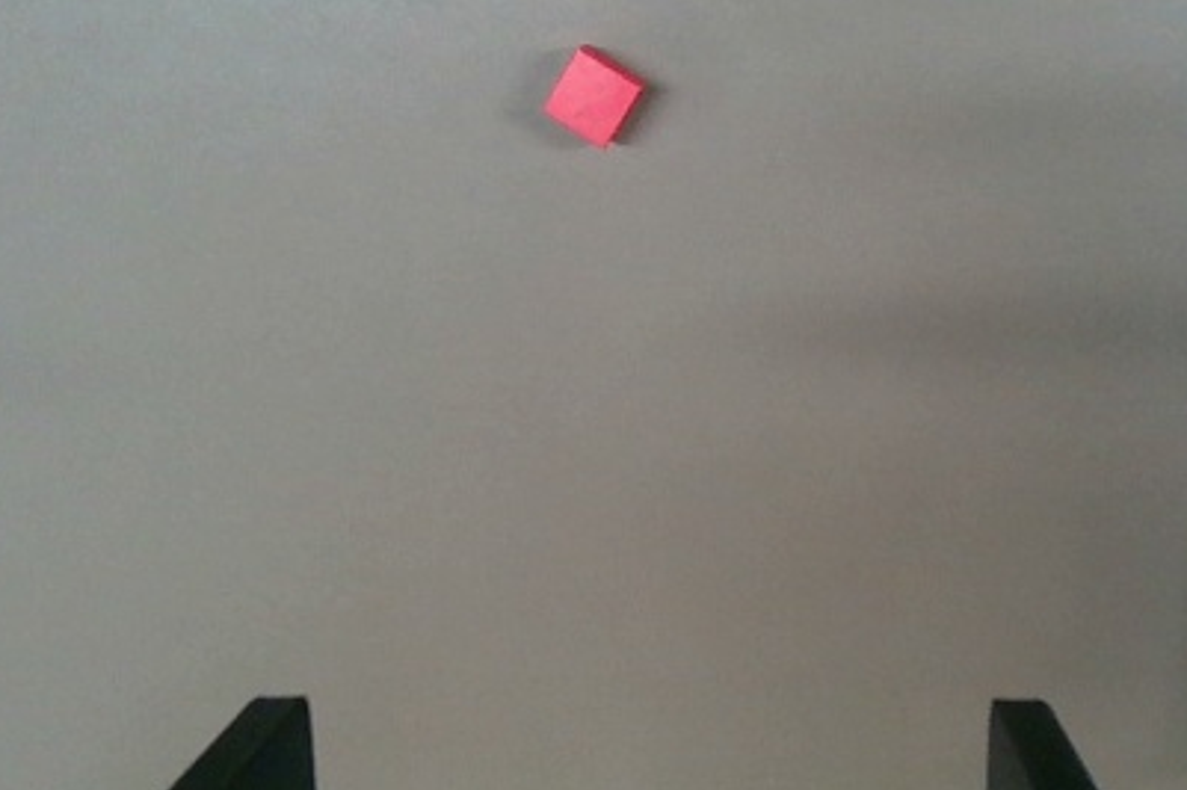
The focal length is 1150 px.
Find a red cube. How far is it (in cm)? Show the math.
Pixel: (593, 93)
Edge pixels: (571, 130), (614, 66)
Span in pixels = sqrt((614 - 571)^2 + (130 - 66)^2) = 77 px
Physical span: about 3.6 cm
Distance = focal length * physical span / span in pixels = 1150 * 3.6 / 77 = 53.8 cm
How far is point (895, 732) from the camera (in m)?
0.67
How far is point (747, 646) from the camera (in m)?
0.66
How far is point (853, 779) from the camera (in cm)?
68.1
